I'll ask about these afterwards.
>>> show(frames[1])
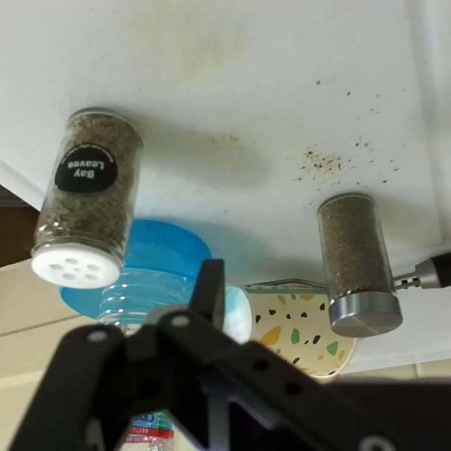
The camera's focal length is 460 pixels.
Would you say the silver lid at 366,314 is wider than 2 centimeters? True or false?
True.
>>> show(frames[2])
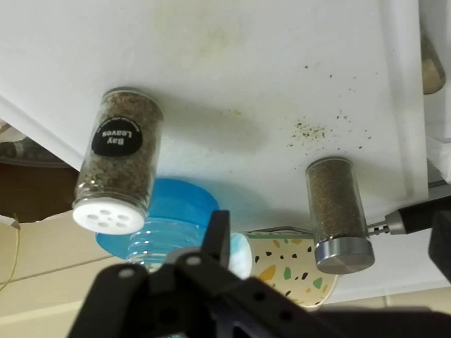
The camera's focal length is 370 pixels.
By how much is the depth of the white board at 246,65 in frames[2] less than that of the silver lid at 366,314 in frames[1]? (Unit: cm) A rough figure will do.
4 centimeters.
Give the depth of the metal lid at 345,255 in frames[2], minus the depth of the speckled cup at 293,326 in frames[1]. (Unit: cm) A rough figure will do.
-9 centimeters.
